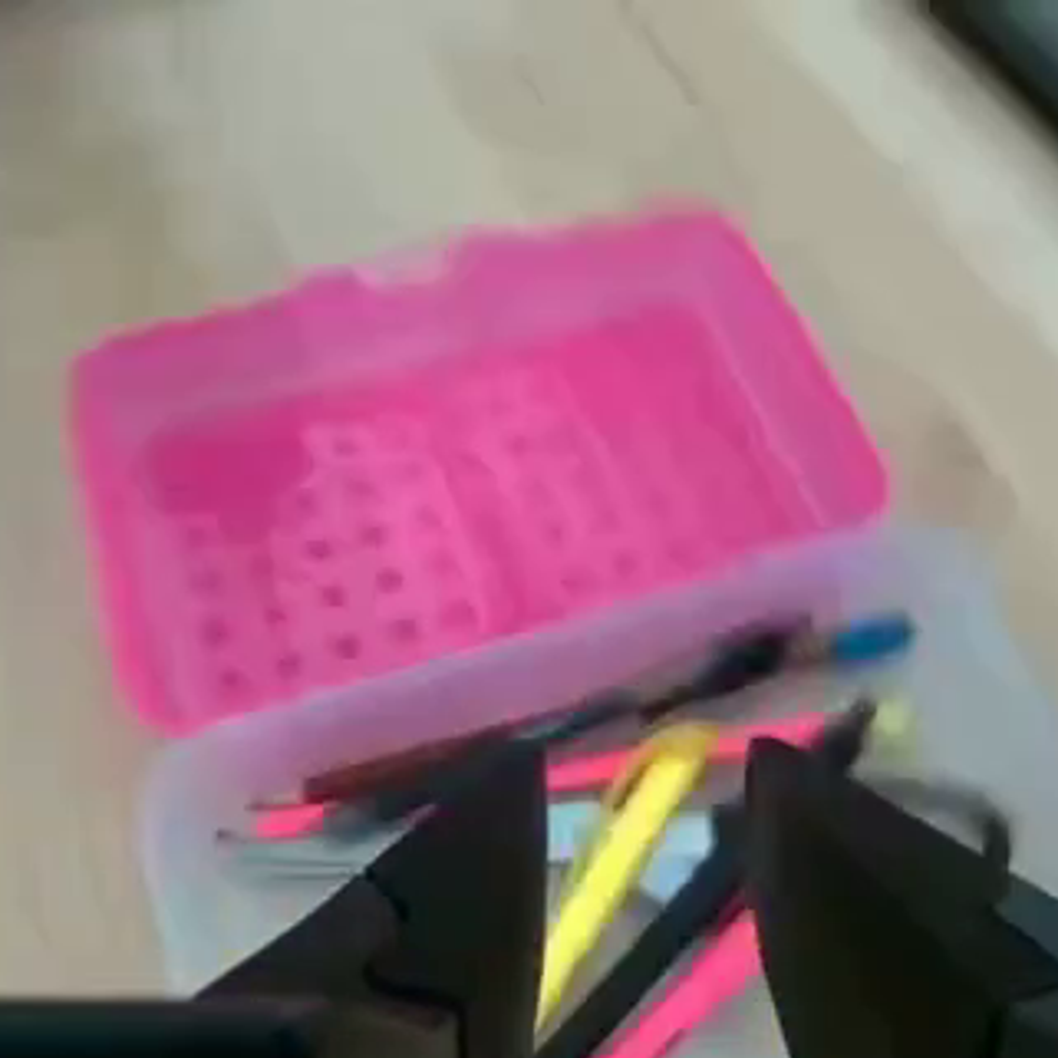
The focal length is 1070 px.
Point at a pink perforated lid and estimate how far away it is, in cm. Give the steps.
Pixel: (469, 496)
Endpoints: (93, 550), (811, 341)
Size in pixels = sqrt((811 - 93)**2 + (550 - 341)**2) = 748 px
Actual size ~ 21.8 cm
Depth = focal length * actual size / size in pixels = 1070 * 21.8 / 748 = 31.2 cm
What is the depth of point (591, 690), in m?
0.270
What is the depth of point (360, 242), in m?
0.358
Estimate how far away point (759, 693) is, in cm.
27.0
